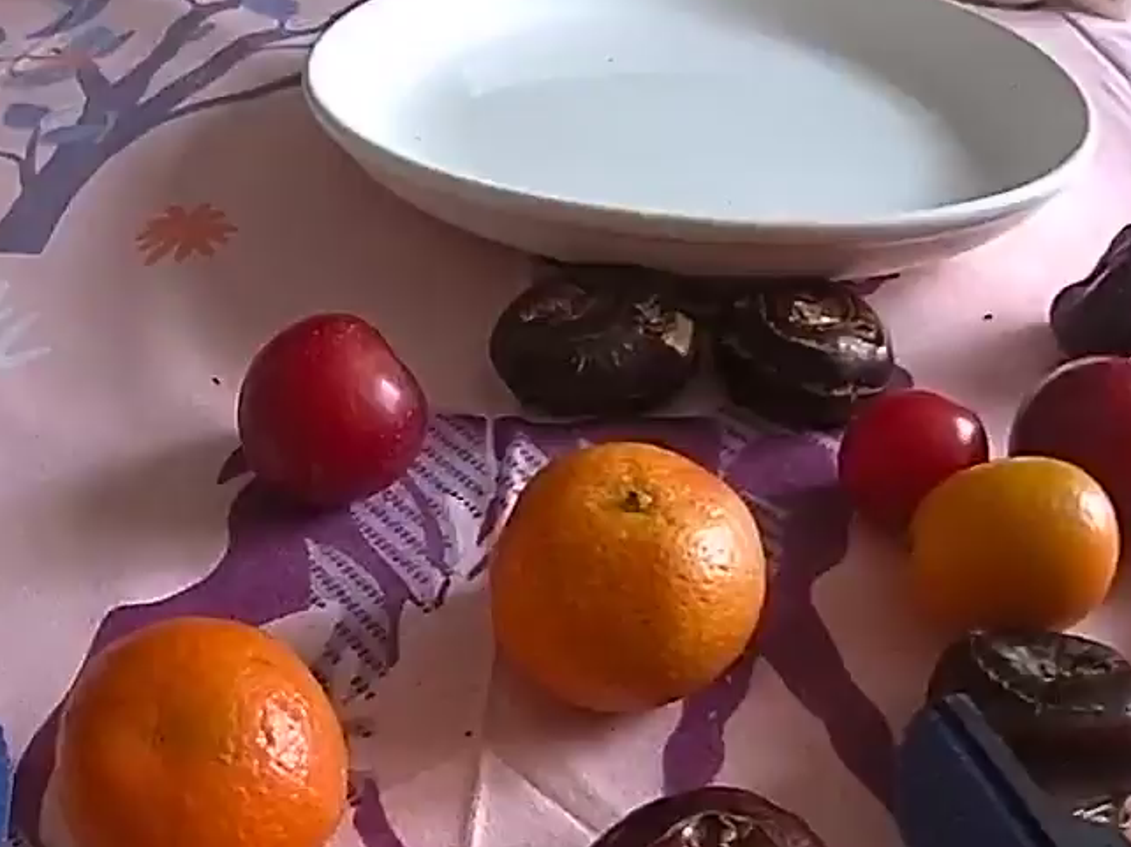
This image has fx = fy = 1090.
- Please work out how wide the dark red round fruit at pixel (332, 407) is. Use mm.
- About 37 mm.
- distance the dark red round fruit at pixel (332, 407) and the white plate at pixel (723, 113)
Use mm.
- About 212 mm apart.
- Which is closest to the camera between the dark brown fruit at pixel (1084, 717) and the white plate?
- The dark brown fruit, I think.
